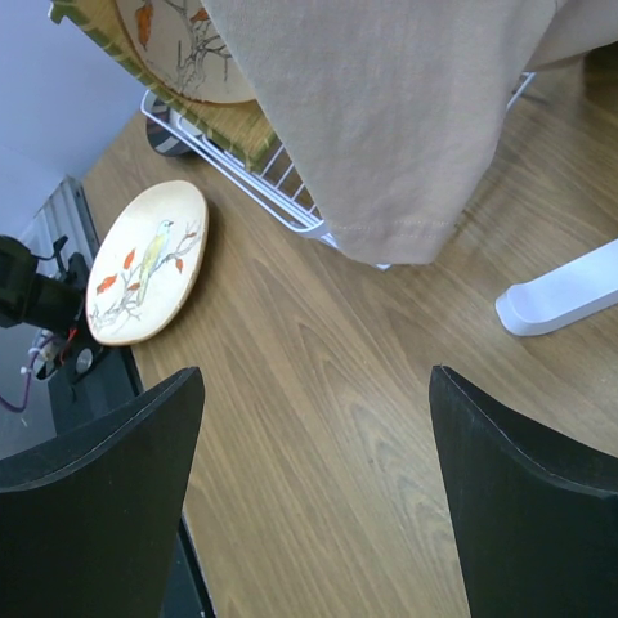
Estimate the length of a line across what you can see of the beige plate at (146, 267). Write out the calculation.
Actual span: about 19.7 cm
Opposite edges: (112, 344), (184, 182)
Span in pixels = sqrt((184 - 112)^2 + (344 - 182)^2) = 177 px
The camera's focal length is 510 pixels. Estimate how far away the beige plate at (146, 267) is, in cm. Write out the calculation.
Depth = focal length * actual span / span in pixels = 510 * 19.7 / 177 = 56.8 cm
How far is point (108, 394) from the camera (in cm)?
55.2
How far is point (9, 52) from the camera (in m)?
0.670
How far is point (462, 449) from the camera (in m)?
0.110
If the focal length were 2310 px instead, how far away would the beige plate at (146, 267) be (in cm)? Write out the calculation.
Depth = focal length * actual span / span in pixels = 2310 * 19.7 / 177 = 257.1 cm
